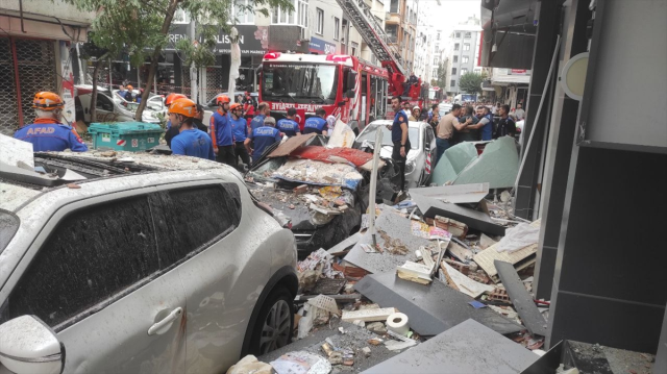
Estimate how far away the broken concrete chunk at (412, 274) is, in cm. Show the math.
Endpoints: (396, 267), (431, 276)
Real size ~ 35.7 cm
Apparent size = sqrt((431 - 396)**2 + (276 - 267)**2) = 36 px
Focal length ~ 490 px
Distance = focal length * real size / apparent size = 490 * 35.7 / 36 = 485.9 cm
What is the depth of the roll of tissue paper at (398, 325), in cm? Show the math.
Endpoints: (399, 312), (399, 334)
Real size ~ 19.5 cm
Apparent size = 334 - 312 = 22 px
Distance = focal length * real size / apparent size = 490 * 19.5 / 22 = 434.3 cm
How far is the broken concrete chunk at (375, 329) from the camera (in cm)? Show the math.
Endpoints: (366, 324), (386, 331)
Real size ~ 18.2 cm
Apparent size = sqrt((386 - 366)**2 + (331 - 324)**2) = 21 px
Distance = focal length * real size / apparent size = 490 * 18.2 / 21 = 424.7 cm
